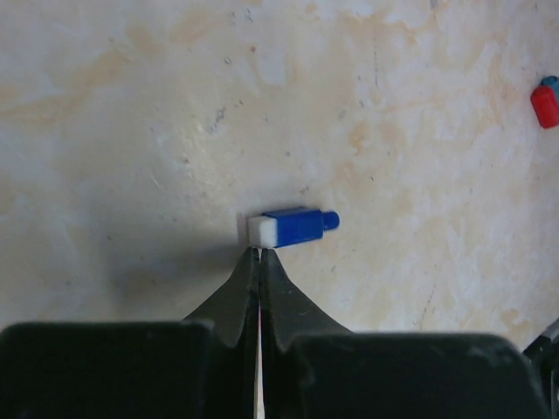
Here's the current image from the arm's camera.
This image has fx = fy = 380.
<question>Is the distance from the camera to the blue cap at (292, 227) smaller than the distance from the camera to the teal cap at (558, 90)? Return JSON.</question>
<answer>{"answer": true}</answer>
<question>distance from the surface at (124, 36) to the blue cap at (292, 227) in centimetres? Return JSON.</question>
<answer>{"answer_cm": 8.9}</answer>
<question>How far is it from the surface at (235, 171) over to the teal cap at (558, 90) in centimetres? Return JSON.</question>
<answer>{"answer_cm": 25.2}</answer>
<question>Where along the depth axis is the surface at (235, 171), counting from the camera in centimetres? Return JSON.</question>
<answer>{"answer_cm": 14.4}</answer>
<question>What margin of depth does the surface at (357, 72) have over the surface at (31, 69) in centimetres? Return JSON.</question>
<answer>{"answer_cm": 7.1}</answer>
<question>the depth at the surface at (385, 98) in centimetres? Return JSON.</question>
<answer>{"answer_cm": 18.6}</answer>
<question>Estimate the distance that separates the surface at (385, 98) and the surface at (525, 54). Use centimetres. Return JSON.</question>
<answer>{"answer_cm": 14.1}</answer>
<question>Determine whether the surface at (134, 210) is positioned at a distance of less than 31 cm from the camera. Return JSON.</question>
<answer>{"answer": true}</answer>
